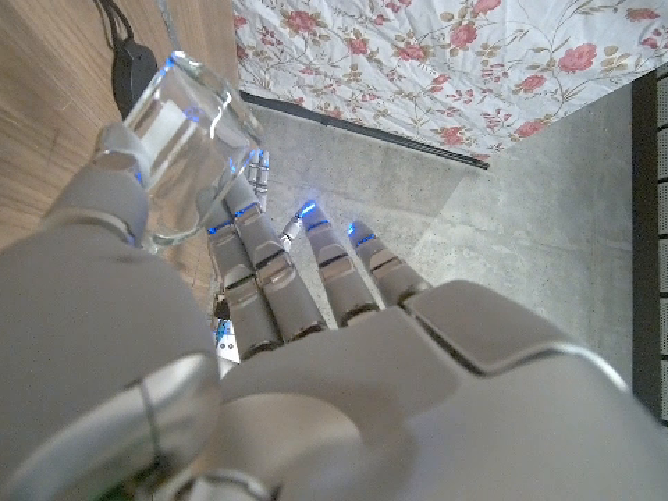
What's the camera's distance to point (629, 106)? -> approx. 4.7 ft
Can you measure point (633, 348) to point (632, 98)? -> approx. 3.1 ft
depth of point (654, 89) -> approx. 4.5 ft
